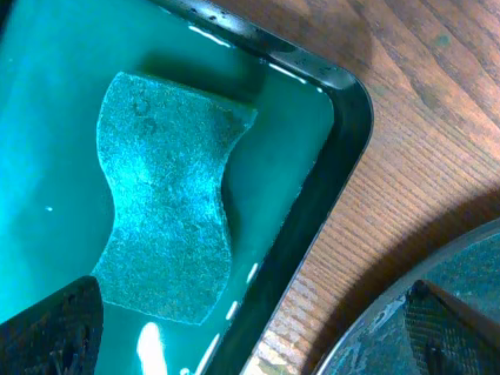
on the wrist cam picture how far up or down is the green sponge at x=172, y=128 from where the fingers aim
Use meters. Up: 0.009 m.
After going 0.048 m forward, am I still short of the green sponge? (yes/no) Yes.
left or right of the jaws: the green sponge Left.
